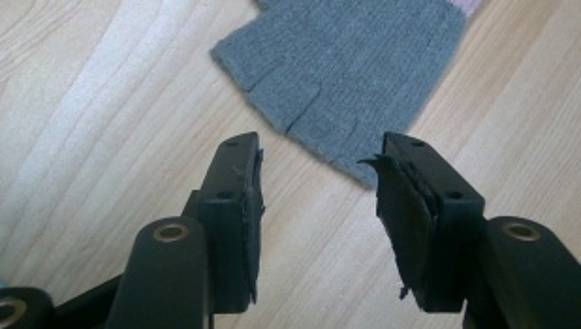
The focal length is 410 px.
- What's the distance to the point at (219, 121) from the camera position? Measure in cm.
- 18.1 centimeters
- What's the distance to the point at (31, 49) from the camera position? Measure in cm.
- 17.4 centimeters
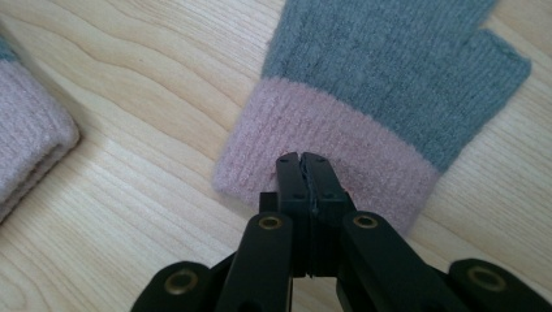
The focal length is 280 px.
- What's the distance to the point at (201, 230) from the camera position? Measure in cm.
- 12.6 centimeters
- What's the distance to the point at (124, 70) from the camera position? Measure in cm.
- 13.9 centimeters
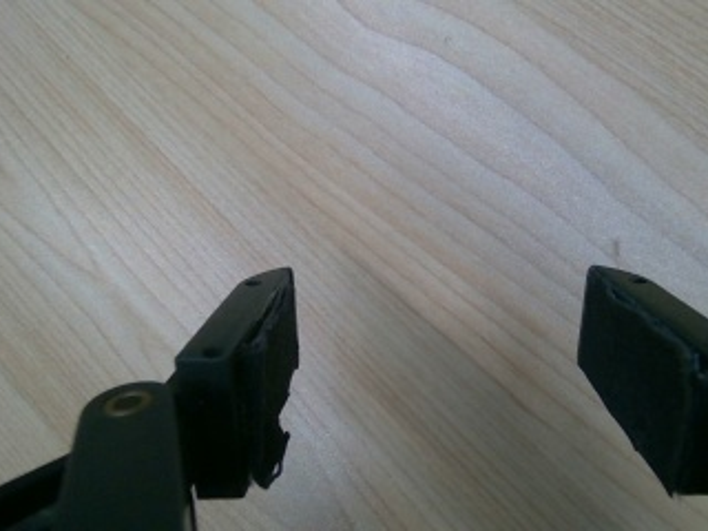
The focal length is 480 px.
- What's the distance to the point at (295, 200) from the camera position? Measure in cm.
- 13.8 centimeters
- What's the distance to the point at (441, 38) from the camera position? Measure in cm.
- 13.8 centimeters
